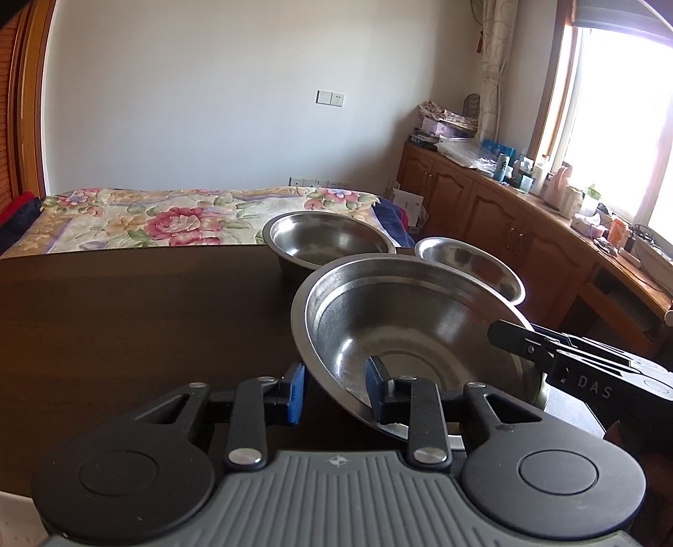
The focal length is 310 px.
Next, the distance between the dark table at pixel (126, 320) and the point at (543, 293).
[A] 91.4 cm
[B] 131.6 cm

[B]

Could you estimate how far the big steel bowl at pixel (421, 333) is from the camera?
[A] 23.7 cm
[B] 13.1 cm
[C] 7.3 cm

[A]

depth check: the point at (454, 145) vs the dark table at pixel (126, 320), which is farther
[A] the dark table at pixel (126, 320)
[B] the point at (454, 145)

[B]

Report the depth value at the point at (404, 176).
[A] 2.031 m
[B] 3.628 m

[A]

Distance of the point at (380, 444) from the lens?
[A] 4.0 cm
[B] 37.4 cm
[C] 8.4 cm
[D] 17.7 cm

[D]

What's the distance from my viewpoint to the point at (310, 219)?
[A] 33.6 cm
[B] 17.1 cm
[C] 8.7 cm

[A]

